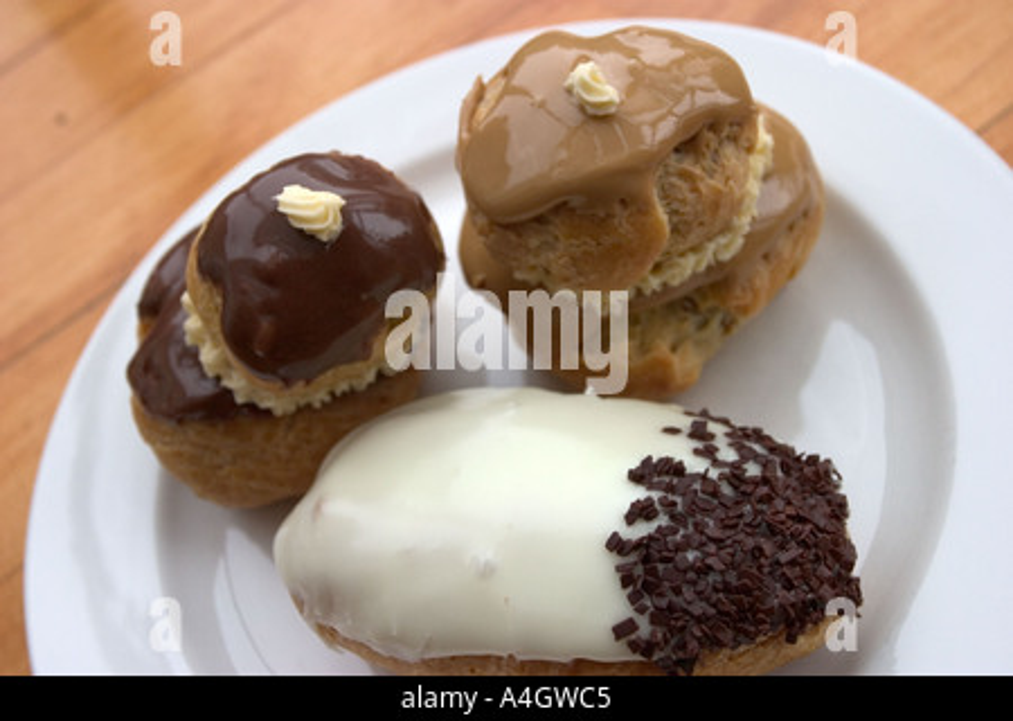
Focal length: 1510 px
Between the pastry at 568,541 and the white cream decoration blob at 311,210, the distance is 7.8 centimetres.
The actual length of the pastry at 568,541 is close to 10.7 centimetres.
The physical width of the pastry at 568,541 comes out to 5.1 centimetres.
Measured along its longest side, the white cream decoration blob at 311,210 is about 1.3 centimetres.
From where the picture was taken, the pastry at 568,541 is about 27.8 centimetres away.
